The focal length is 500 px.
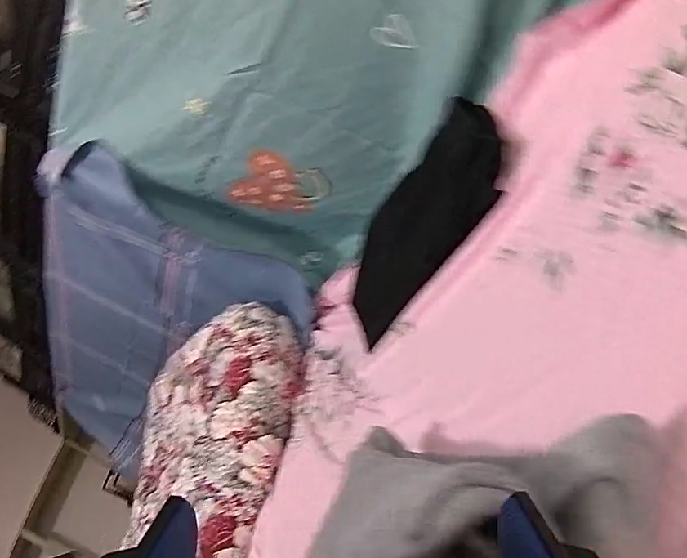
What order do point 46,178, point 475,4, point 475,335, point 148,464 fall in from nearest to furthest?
point 475,335 < point 475,4 < point 46,178 < point 148,464

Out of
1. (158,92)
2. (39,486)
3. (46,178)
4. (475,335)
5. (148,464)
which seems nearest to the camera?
(475,335)

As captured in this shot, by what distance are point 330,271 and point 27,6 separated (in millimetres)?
863

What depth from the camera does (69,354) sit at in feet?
4.60

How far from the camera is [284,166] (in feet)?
2.53

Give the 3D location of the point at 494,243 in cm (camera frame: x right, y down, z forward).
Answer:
(14.6, -3.7, 47.2)

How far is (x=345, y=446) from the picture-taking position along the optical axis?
571 mm

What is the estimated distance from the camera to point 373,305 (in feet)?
2.02

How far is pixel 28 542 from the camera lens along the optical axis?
6.309 ft

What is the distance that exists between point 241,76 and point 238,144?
0.386 feet

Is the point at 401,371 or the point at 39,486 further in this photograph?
the point at 39,486

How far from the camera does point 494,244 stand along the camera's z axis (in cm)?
47.4

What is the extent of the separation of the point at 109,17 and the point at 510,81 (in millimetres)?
581

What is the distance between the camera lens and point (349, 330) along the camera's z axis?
75.6 centimetres

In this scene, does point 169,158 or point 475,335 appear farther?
point 169,158

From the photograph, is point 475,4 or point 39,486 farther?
point 39,486

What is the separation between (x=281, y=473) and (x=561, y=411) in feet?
1.81

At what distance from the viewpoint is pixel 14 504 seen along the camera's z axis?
1.99 metres

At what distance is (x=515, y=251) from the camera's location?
0.44 metres

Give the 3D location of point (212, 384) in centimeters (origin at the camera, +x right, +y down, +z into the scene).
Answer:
(-23.2, 18.1, 85.0)

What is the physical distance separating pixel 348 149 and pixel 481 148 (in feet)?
0.92

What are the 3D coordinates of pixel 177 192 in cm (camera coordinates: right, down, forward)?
(-29.4, -16.3, 85.8)

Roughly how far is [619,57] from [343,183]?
471mm
